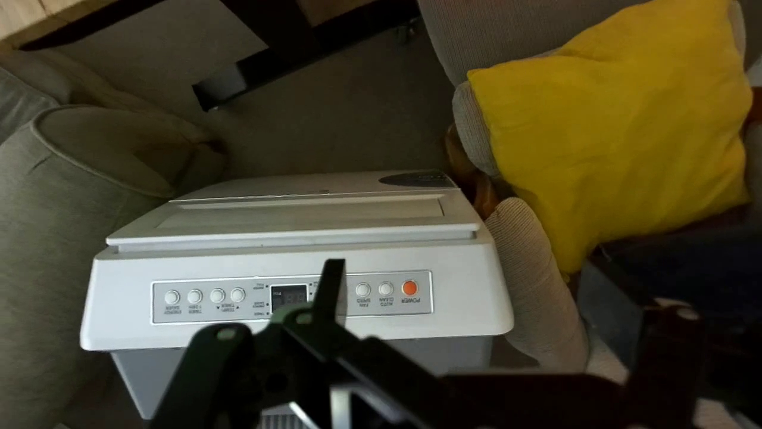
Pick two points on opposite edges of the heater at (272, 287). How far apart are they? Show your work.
True size ≈ 46.9 cm
Edges: (83, 315), (497, 254)
Size in pixels = √((497 - 83)² + (315 - 254)²) = 418 px
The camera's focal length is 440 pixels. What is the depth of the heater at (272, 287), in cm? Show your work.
Distance from the camera = focal length × true size / size in pixels = 440 × 46.9 / 418 = 49.4 cm
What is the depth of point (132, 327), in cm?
48.7
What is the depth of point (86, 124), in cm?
75.0
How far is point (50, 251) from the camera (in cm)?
61.9
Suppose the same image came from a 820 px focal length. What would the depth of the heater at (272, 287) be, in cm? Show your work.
Distance from the camera = focal length × true size / size in pixels = 820 × 46.9 / 418 = 92.0 cm
